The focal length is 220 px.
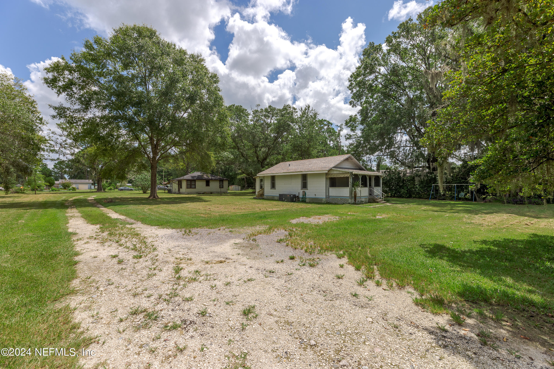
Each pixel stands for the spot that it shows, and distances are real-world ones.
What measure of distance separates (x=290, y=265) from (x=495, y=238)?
22.4 feet

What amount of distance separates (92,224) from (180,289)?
804 centimetres

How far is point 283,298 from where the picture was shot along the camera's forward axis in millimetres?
3385

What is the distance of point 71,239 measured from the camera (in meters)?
6.63

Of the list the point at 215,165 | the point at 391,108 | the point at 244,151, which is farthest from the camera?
the point at 244,151

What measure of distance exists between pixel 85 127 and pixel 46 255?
19.1m

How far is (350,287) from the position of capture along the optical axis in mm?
3789

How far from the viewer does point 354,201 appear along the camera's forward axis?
17875 mm

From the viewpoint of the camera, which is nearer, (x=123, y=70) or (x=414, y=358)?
(x=414, y=358)

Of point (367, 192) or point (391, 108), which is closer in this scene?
point (367, 192)

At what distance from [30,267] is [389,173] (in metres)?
28.2

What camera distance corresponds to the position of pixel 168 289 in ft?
11.9

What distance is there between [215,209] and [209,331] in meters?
12.7

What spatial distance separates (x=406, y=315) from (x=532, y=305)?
6.52 feet

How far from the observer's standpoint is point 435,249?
5770 mm

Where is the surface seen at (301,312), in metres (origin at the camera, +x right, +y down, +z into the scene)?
(0.34, 1.77, 3.04)

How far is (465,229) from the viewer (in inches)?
319

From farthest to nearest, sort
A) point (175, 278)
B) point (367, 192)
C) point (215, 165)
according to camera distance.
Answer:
point (215, 165) → point (367, 192) → point (175, 278)

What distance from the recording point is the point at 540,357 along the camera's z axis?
226cm

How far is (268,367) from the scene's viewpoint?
2072 millimetres

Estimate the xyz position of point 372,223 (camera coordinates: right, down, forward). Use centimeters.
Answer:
(397, 165, 917)

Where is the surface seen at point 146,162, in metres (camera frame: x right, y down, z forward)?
(-21.37, -3.66, 36.03)

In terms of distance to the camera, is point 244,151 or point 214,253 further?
point 244,151
